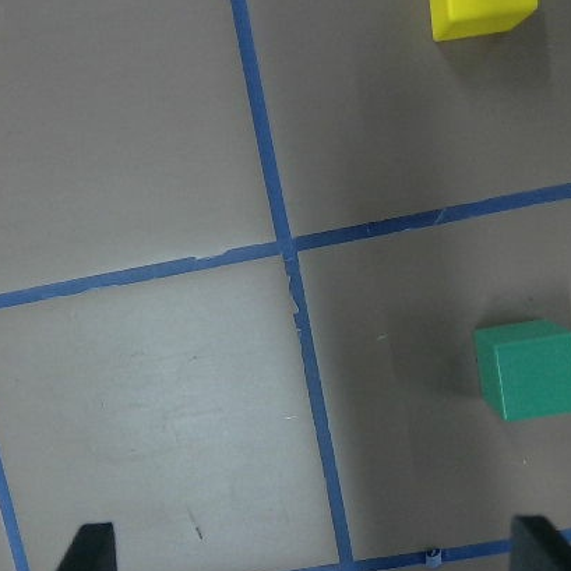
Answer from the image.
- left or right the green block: right
